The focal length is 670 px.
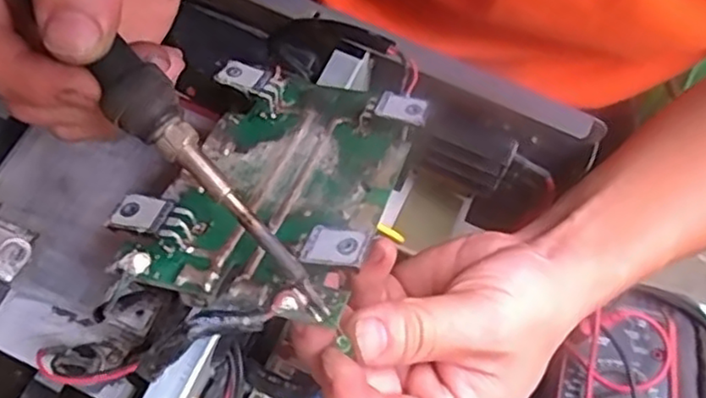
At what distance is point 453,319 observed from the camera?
0.245m

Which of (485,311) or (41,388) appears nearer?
(485,311)

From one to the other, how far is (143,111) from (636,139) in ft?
0.835

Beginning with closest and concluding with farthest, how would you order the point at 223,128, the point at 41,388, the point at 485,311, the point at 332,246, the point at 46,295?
the point at 332,246
the point at 485,311
the point at 223,128
the point at 46,295
the point at 41,388

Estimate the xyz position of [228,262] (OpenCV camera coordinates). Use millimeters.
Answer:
(-43, 22, 232)

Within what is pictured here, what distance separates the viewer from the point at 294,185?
0.853ft

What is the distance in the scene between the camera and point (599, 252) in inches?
11.76

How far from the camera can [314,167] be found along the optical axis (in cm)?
26.7

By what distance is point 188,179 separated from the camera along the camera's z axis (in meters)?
0.260

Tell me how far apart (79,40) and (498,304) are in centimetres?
17.0

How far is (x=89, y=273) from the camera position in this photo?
0.325 metres

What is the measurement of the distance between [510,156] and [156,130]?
8.40 inches

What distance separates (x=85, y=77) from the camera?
20.2 cm

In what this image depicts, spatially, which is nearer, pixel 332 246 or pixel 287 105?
pixel 332 246

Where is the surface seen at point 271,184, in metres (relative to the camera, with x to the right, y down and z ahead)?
(-0.032, -0.006, 0.260)

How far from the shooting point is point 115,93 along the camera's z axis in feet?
0.678

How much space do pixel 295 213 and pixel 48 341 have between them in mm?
152

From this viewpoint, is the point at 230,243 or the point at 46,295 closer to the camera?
the point at 230,243

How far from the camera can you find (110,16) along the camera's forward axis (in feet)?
0.654

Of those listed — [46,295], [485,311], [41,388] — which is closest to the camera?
[485,311]

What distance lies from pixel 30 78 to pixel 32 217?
156 millimetres

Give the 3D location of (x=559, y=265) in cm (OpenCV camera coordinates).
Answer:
(8.8, 2.8, 28.5)
